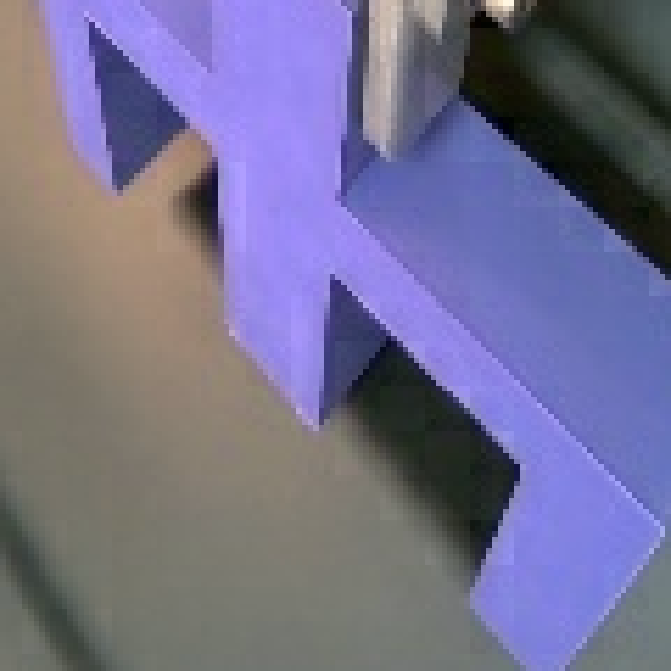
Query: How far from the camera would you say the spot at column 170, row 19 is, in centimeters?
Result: Approximately 16.6 cm
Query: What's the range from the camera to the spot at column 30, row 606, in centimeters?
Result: Approximately 32.5 cm
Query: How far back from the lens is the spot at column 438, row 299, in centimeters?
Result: Approximately 14.6 cm
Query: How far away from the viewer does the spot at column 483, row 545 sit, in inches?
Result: Approximately 8.1 in
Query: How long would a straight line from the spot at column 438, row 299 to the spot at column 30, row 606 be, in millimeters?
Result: Approximately 236 mm
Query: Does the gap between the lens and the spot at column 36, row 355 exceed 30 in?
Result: No
